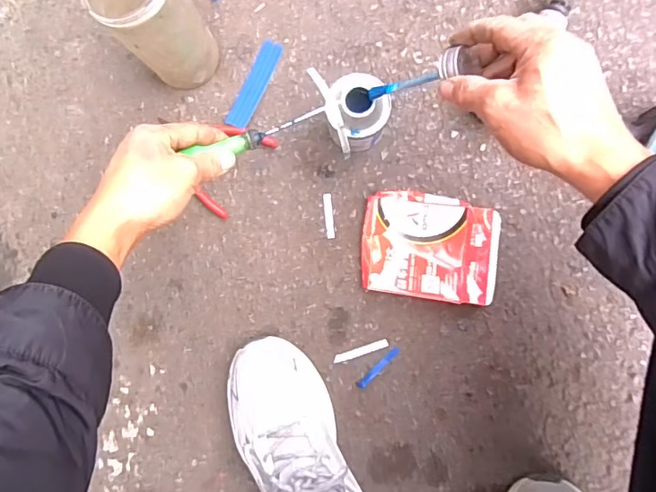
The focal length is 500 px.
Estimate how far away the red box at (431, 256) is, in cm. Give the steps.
Opposite edges: (360, 248), (498, 248)
Real size: about 16.0 cm
Size in the image = 498 - 360 = 138 px
Depth = focal length * real size / size in the image = 500 * 16.0 / 138 = 58.0 cm
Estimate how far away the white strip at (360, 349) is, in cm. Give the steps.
Opposite edges: (333, 361), (388, 342)
Real size: about 6.9 cm
Size in the image = sqrt((388 - 333)^2 + (361 - 342)^2) = 58 px
Depth = focal length * real size / size in the image = 500 * 6.9 / 58 = 59.5 cm
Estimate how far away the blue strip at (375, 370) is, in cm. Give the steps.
Opposite edges: (358, 388), (398, 348)
Real size: about 6.6 cm
Size in the image = sqrt((398 - 358)^2 + (388 - 348)^2) = 57 px
Depth = focal length * real size / size in the image = 500 * 6.6 / 57 = 57.9 cm
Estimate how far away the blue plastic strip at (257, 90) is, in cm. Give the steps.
Opposite edges: (277, 42), (234, 126)
Real size: about 11.8 cm
Size in the image = sqrt((277 - 234)^2 + (126 - 42)^2) = 94 px
Depth = focal length * real size / size in the image = 500 * 11.8 / 94 = 62.8 cm
